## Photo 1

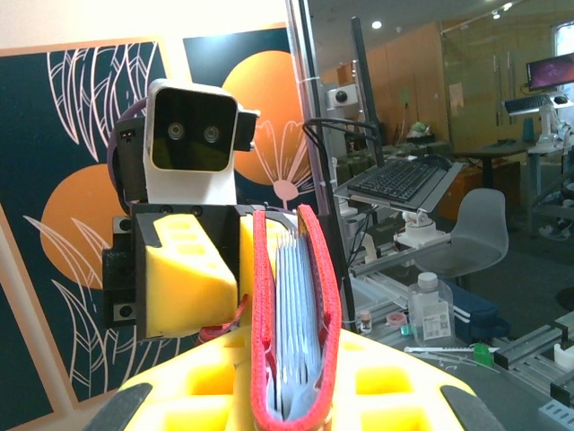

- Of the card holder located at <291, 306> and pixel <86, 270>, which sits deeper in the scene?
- Pixel <86, 270>
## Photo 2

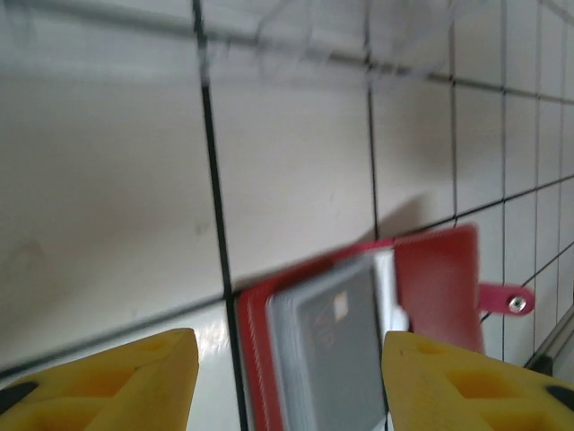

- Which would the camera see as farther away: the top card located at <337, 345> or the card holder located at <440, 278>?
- The card holder
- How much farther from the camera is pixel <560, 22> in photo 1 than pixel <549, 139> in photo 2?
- 297.9 centimeters
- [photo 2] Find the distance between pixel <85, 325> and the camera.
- 11.0 centimeters
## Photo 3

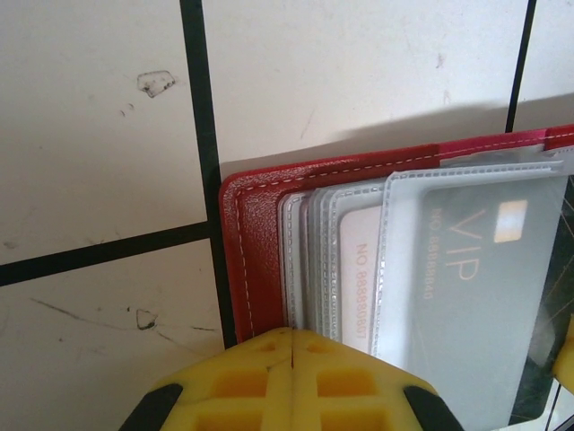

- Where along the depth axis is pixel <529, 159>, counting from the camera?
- 9.8 centimeters
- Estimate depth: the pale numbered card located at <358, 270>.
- 8.3 centimeters
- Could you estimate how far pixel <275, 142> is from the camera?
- 7.8 centimeters
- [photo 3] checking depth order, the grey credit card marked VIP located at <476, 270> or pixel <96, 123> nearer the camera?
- Pixel <96, 123>
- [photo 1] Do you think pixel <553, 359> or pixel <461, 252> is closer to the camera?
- Pixel <553, 359>
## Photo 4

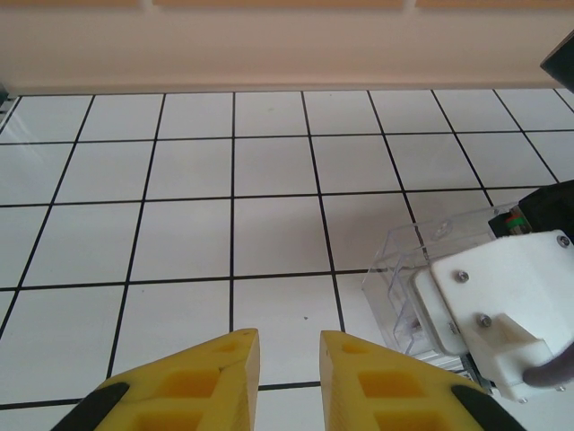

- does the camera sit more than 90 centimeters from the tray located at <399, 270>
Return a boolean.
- False
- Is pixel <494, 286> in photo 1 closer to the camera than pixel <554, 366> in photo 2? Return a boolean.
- False
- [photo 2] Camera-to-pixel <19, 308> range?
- 9.9 centimeters
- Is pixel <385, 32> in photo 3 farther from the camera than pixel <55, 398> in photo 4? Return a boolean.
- False
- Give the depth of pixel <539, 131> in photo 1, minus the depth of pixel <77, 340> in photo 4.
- 295.7 centimeters
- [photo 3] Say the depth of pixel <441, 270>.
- 9.6 centimeters
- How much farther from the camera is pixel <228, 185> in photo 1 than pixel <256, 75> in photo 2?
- 6.6 centimeters
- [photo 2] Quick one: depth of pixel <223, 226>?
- 13.9 centimeters
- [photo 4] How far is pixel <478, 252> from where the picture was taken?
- 16.0 centimeters
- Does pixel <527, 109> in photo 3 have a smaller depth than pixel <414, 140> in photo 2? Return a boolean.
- True
